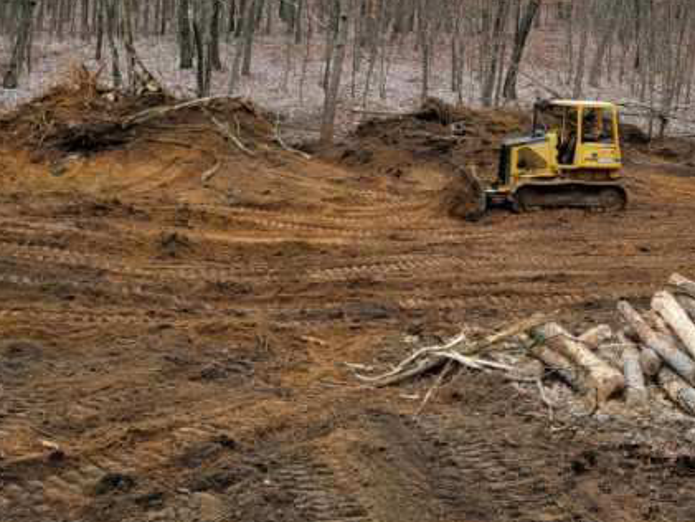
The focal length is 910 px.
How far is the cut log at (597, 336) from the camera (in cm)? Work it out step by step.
Endpoints: (583, 343), (610, 326)
Physical span ≈ 28.6 cm
Apparent span = √((610 − 583)² + (343 − 326)²) = 32 px
Depth = focal length × physical span / apparent span = 910 × 28.6 / 32 = 813.3 cm
